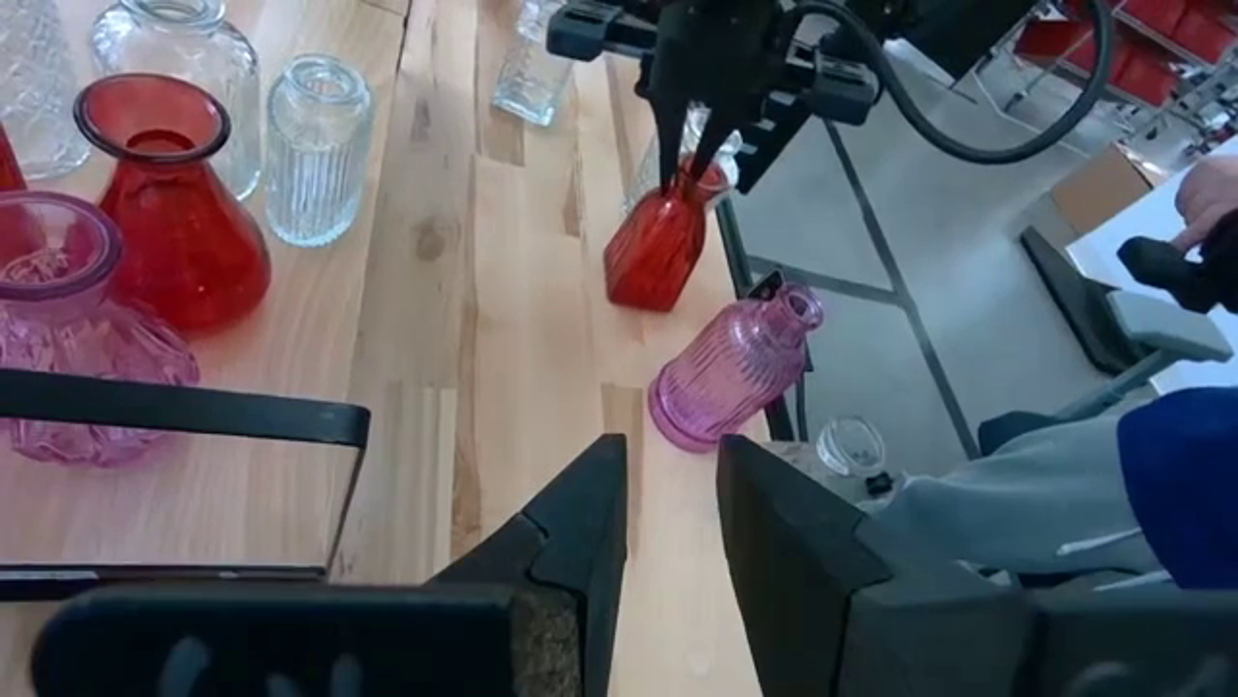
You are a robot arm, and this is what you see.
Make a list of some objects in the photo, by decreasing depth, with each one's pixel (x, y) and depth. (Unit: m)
- red chair: [1148, 74], 3.905 m
- cardboard box: [1109, 182], 3.280 m
- pink glass bottle: [751, 353], 0.356 m
- clear glass jar: [848, 446], 0.329 m
- clear glass bottle: [320, 111], 0.286 m
- clear glass jar: [192, 41], 0.251 m
- pink glass vase: [60, 254], 0.171 m
- black metal frame: [31, 395], 0.129 m

